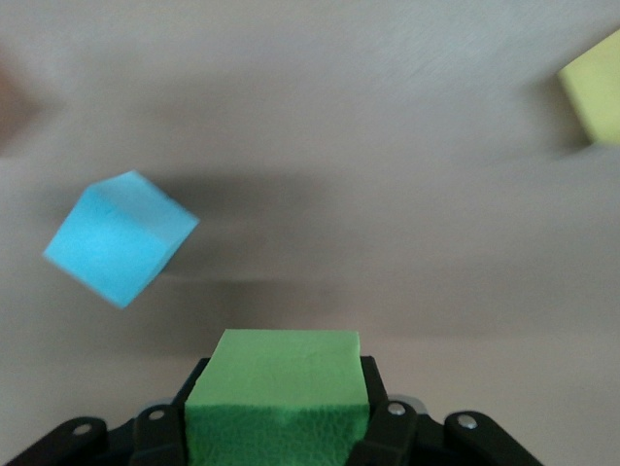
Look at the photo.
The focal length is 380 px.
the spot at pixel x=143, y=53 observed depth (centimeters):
25.6
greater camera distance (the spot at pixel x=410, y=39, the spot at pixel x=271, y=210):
spot at pixel x=271, y=210
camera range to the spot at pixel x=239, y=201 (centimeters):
28.3
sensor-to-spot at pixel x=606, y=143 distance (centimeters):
25.9
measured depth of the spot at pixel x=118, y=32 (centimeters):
25.2
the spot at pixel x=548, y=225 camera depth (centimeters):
27.8
